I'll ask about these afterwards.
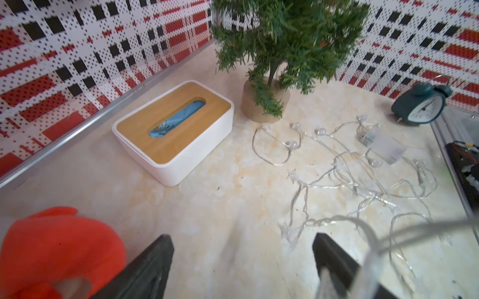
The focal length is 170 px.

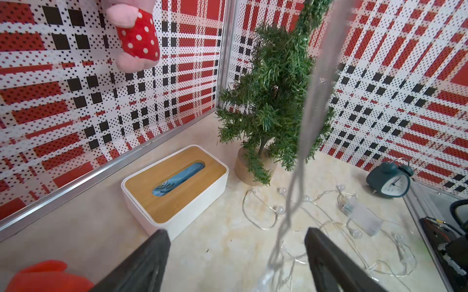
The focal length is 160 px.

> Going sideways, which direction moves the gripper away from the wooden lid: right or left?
Right.
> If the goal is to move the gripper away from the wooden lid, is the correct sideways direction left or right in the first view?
Right.
